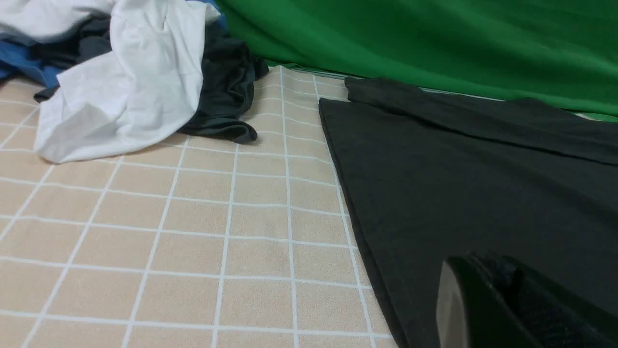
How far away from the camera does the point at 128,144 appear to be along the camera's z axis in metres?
0.383

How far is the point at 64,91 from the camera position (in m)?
0.386

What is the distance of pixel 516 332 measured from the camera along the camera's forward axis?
85 mm

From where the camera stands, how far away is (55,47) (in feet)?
1.493

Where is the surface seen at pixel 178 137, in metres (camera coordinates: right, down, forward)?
(-0.126, -0.040, 0.420)

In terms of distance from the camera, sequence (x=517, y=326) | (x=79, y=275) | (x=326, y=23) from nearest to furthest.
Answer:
(x=517, y=326)
(x=79, y=275)
(x=326, y=23)

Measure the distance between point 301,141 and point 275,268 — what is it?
181 millimetres

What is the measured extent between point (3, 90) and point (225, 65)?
0.728 ft

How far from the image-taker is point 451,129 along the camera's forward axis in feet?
1.811

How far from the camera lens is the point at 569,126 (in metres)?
0.633

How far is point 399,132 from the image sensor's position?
520 mm

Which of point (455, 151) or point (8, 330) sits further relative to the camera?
point (455, 151)

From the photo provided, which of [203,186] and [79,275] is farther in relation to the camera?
[203,186]

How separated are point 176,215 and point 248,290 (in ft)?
0.292

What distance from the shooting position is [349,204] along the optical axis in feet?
1.266

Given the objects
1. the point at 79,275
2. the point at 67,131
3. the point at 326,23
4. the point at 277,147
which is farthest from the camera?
the point at 326,23

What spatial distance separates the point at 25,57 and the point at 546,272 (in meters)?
0.525

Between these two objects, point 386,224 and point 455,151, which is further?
point 455,151

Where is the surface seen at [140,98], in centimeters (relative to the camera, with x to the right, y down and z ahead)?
(-15.3, -7.2, 39.4)

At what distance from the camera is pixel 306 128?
0.482 m

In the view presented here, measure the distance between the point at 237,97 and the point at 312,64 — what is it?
0.604 feet

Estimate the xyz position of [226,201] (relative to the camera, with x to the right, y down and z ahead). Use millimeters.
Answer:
(-69, 18, 356)

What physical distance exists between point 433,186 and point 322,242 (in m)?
0.150
